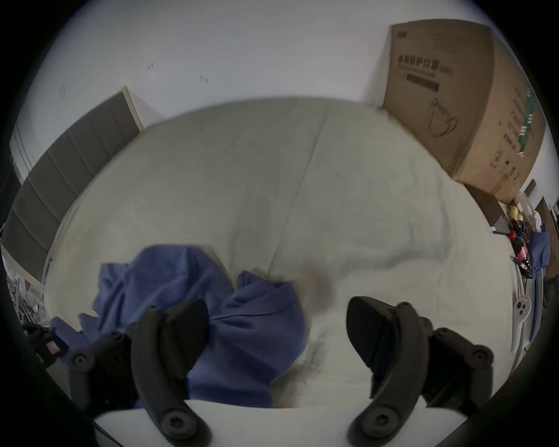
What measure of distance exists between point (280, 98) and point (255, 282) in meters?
0.799

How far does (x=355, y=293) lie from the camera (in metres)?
0.153

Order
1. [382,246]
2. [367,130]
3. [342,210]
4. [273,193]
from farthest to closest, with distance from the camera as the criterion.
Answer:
1. [367,130]
2. [273,193]
3. [342,210]
4. [382,246]

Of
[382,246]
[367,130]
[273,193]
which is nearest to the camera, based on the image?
[382,246]

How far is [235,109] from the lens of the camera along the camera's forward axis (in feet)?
1.827

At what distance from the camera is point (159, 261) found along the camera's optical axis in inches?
7.19

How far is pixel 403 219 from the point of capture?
20.2 centimetres

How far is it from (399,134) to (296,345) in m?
0.601

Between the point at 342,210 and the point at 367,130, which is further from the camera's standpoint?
the point at 367,130

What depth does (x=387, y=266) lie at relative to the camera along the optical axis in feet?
0.542

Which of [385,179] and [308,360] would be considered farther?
[385,179]

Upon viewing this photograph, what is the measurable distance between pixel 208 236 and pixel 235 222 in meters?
0.042

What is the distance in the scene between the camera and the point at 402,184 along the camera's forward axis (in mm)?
244

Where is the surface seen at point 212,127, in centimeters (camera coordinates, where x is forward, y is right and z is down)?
(45.2, -21.8, -31.4)

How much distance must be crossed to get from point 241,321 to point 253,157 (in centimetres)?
29.0

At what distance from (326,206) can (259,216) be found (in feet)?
0.304

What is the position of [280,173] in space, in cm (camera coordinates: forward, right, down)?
(27.1, 0.1, -8.5)

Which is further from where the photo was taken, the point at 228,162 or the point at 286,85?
the point at 286,85

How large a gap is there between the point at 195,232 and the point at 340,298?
0.658 ft

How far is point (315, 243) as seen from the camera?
0.191m

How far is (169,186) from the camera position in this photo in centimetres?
28.3

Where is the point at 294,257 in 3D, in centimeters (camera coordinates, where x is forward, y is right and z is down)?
(18.2, 1.7, 3.8)

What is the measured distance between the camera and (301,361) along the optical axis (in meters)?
0.119
